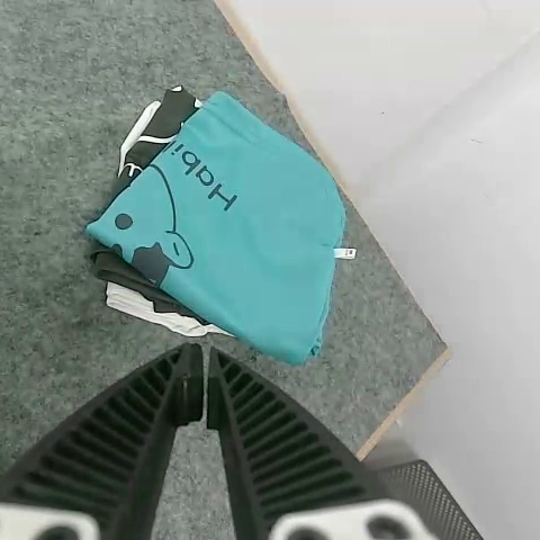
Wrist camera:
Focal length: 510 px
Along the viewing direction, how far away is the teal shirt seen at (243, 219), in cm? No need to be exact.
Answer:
It's roughly 33cm from the lens.
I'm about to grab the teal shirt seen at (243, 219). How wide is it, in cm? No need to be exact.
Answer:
Around 14cm across.
